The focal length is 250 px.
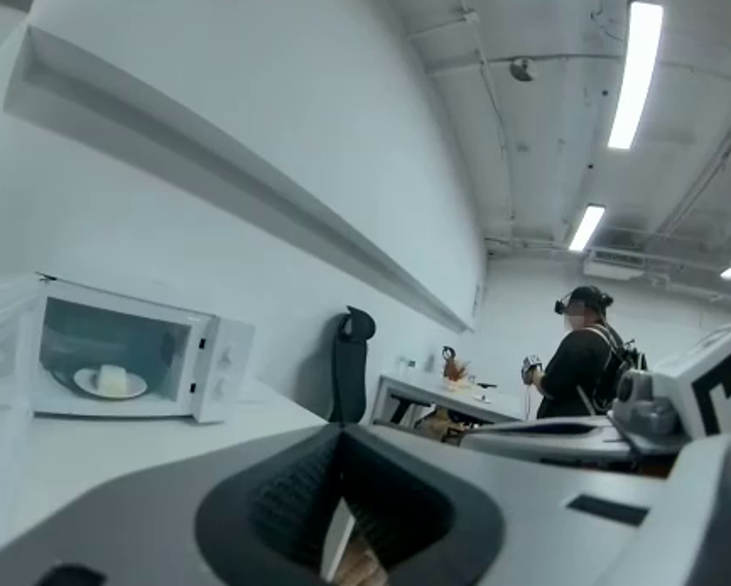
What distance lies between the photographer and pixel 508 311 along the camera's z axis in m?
3.814

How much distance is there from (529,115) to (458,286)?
5.764 ft

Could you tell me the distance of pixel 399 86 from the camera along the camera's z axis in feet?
4.015

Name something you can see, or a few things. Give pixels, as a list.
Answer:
- person (581, 367)
- plate (88, 380)

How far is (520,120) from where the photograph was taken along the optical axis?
1.852m

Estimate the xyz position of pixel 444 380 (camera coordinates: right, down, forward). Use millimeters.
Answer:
(648, 707, 1964)

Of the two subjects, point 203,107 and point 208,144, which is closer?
point 203,107

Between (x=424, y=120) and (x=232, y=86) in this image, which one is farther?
(x=424, y=120)

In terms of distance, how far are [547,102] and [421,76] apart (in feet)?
3.678

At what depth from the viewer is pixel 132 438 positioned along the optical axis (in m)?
0.309

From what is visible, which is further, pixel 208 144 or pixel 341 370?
pixel 341 370

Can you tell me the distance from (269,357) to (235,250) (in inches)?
17.16

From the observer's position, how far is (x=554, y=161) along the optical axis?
215.1 centimetres

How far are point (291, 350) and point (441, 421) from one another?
107.67 inches

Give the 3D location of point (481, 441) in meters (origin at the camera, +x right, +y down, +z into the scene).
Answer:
(0.068, 0.085, 0.128)

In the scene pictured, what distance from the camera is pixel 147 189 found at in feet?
1.710

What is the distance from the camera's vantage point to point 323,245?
1.120 meters

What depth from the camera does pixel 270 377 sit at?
3.163 feet
